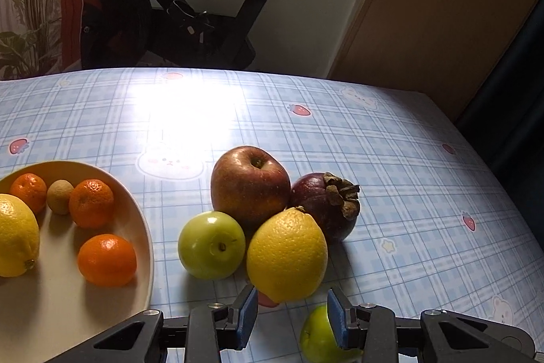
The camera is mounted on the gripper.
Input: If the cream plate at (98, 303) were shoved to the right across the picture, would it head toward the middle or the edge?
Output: The middle.
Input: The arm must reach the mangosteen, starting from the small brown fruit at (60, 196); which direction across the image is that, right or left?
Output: Right.
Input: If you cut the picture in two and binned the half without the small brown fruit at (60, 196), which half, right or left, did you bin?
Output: Right.
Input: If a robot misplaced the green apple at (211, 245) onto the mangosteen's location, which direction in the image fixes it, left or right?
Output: Left.
